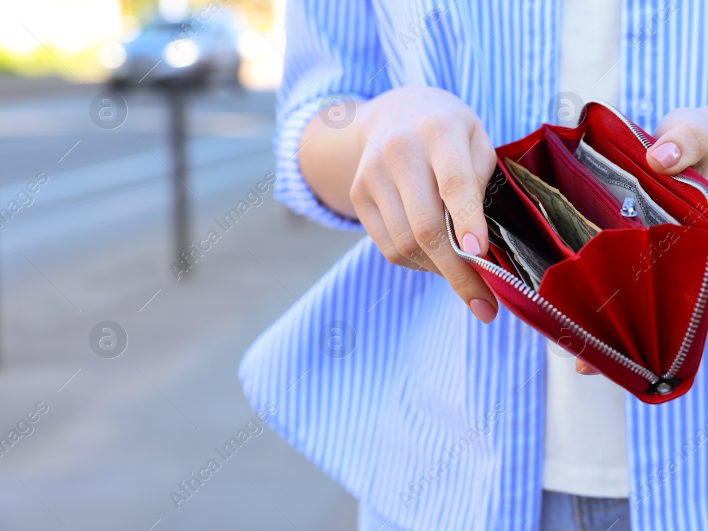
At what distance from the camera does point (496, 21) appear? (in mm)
~704 millimeters.
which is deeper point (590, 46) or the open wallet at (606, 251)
Point (590, 46).
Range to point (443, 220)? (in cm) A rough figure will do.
~58 centimeters.
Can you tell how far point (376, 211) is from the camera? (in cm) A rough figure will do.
~62 centimeters.
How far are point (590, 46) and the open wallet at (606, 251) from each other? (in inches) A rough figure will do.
~8 inches.
